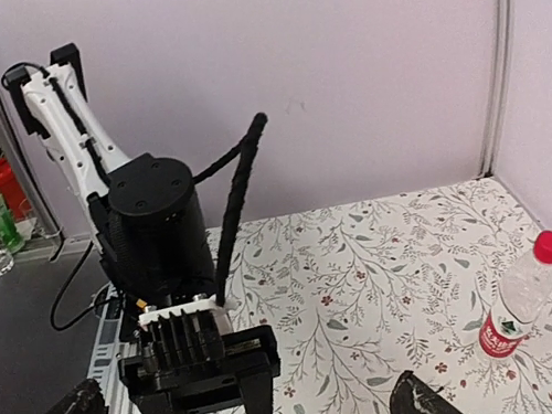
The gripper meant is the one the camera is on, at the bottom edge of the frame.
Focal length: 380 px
**How far in front of the end effector tip, along its axis, is the labelled bottle at (526, 286)? I need it in meters.**
0.188m

**What is the lateral distance, with direction, from the gripper tips to the labelled bottle at (526, 286)? I need it in meters.**
0.303m right

